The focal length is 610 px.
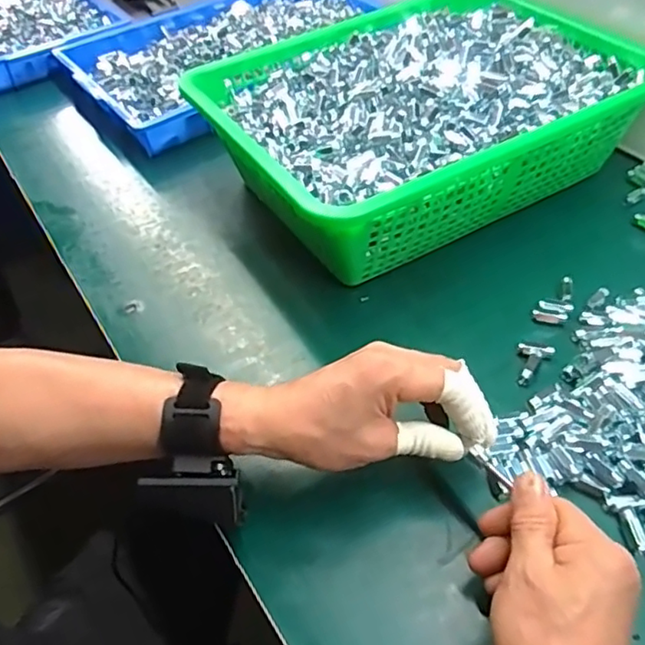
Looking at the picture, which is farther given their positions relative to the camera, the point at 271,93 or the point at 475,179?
the point at 271,93

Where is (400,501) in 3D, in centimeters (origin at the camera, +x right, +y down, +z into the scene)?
(5.4, 12.5, 41.6)

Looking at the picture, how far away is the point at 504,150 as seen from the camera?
1.628 ft

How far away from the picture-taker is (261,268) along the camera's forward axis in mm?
590

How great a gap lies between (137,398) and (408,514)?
0.638ft

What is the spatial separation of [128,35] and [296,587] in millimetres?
820

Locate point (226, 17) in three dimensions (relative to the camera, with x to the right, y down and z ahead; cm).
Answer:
(-13.9, -44.1, 92.0)

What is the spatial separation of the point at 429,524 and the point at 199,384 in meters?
0.179

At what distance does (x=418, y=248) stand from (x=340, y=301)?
0.084 meters

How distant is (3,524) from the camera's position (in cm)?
124.7

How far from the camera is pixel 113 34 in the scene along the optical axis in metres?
0.906

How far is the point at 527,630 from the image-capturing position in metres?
0.286

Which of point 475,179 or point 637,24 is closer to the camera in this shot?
point 475,179

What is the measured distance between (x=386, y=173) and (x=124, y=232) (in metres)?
0.287

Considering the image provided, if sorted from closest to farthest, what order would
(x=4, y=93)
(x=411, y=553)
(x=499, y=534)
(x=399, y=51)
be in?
(x=499, y=534), (x=411, y=553), (x=399, y=51), (x=4, y=93)

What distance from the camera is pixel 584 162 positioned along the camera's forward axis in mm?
608

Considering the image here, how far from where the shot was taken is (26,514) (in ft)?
4.131

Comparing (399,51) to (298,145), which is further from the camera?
(399,51)

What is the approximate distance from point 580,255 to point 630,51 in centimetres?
22.2

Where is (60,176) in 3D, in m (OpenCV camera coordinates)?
(-0.308, -0.169, 0.737)

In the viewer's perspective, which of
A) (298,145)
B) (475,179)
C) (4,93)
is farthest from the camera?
(4,93)

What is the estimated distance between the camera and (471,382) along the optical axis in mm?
378

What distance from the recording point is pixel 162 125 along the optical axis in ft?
2.337
